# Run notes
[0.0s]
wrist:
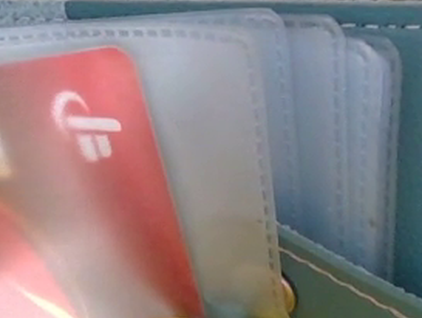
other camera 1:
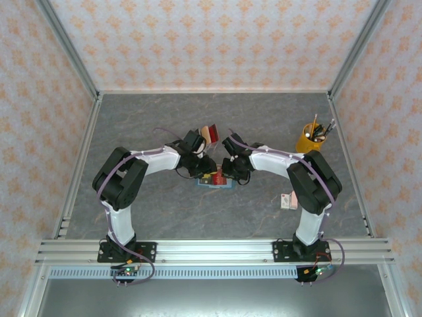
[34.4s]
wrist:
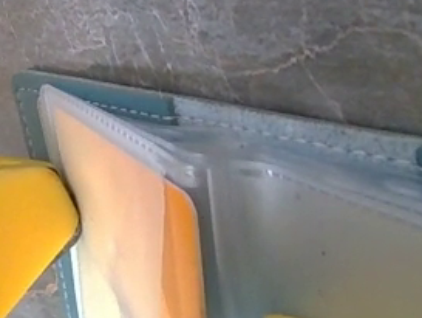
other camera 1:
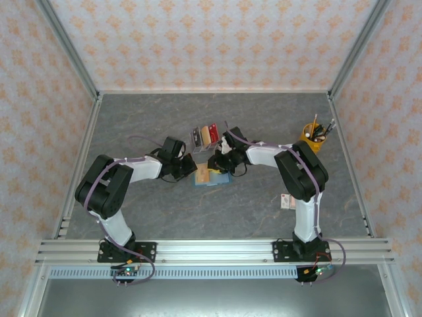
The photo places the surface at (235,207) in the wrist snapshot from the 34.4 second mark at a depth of 9.0 cm.
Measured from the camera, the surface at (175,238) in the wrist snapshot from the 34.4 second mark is 9.9 cm away.
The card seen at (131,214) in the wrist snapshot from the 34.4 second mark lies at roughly 11.1 cm from the camera.
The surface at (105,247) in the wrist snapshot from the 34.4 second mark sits 12.6 cm from the camera.
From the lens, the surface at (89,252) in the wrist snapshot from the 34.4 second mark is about 13.7 cm away.
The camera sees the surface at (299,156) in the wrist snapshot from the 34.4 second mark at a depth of 8.2 cm.
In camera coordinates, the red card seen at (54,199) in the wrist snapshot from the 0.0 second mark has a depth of 8.8 cm.
